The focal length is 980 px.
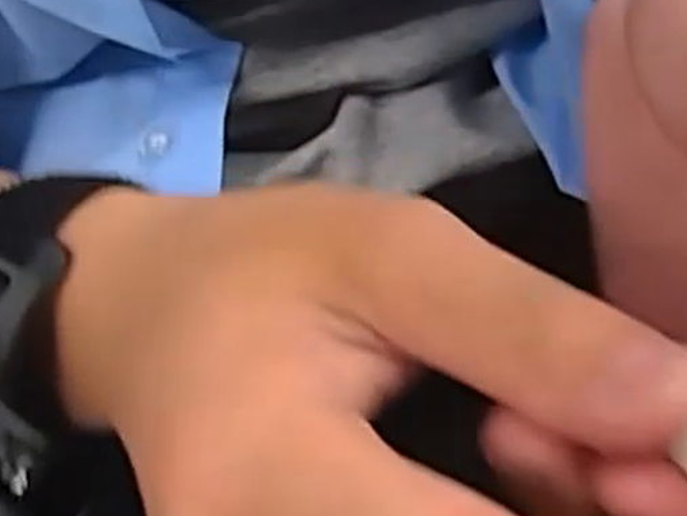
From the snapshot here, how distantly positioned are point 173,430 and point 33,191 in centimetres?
9.2

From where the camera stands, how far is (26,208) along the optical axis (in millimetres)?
215

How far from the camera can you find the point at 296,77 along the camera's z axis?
27.9 cm

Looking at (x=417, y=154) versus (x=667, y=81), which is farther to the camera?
(x=417, y=154)

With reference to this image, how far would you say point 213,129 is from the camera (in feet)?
0.881

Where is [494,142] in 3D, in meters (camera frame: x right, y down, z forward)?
(0.046, -0.035, 0.293)

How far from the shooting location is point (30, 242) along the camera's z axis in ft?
0.678

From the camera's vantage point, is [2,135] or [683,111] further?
[2,135]

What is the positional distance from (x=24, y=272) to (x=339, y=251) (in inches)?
2.88

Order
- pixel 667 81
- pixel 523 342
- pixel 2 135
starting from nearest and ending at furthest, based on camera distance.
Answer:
pixel 523 342
pixel 667 81
pixel 2 135

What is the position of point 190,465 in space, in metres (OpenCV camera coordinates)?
(-0.020, 0.028, 0.139)

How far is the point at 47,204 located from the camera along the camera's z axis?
0.214 m

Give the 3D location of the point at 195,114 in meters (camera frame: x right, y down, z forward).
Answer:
(-0.040, -0.039, 0.272)

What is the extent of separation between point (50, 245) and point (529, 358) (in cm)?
10.9

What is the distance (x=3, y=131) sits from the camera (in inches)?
11.12

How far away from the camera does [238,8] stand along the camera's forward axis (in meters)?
0.298

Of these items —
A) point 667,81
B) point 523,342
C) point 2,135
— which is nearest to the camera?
point 523,342

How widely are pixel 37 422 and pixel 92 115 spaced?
10.1cm

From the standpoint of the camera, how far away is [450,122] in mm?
291

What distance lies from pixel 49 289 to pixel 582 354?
11.3 cm

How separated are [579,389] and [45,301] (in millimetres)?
113

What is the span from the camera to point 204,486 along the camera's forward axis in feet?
0.448
